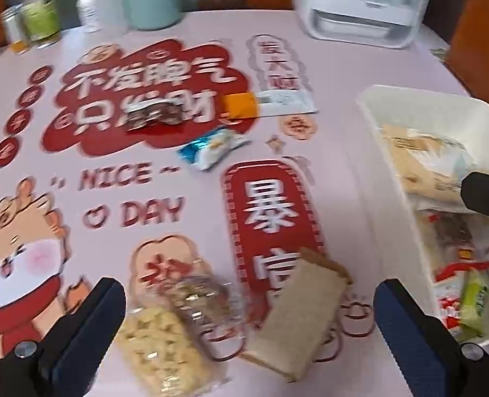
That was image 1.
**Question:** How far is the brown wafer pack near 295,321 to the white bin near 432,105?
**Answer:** ~338 millimetres

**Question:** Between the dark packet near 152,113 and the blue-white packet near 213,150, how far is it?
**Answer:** Somewhere around 116 millimetres.

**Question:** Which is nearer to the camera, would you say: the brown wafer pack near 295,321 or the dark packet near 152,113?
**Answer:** That's the brown wafer pack.

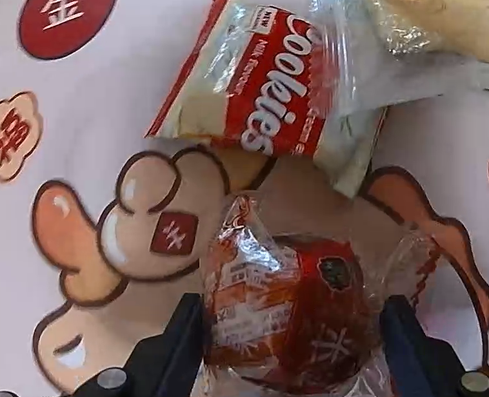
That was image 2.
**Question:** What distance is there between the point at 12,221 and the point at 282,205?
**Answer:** Roughly 107 millimetres in a straight line.

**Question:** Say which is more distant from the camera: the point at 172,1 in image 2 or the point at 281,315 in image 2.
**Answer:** My answer is the point at 172,1 in image 2.

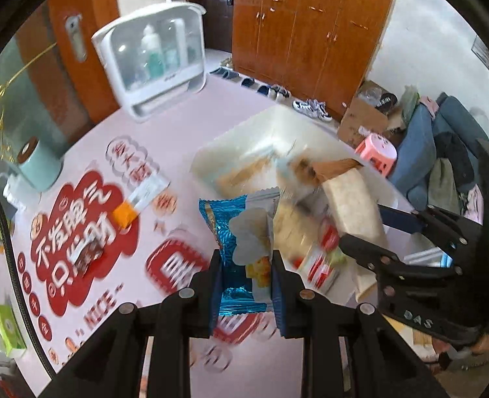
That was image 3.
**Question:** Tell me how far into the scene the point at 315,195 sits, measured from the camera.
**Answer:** The depth is 345 millimetres.

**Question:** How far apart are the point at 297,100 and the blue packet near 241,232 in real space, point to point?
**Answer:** Best guess: 1933 millimetres.

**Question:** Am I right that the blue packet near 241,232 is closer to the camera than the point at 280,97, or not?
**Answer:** yep

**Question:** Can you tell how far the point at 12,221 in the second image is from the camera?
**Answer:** Depth: 140 millimetres.

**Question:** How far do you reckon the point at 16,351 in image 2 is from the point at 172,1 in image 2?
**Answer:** approx 158 millimetres

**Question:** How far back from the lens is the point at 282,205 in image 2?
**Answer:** The depth is 136 millimetres.

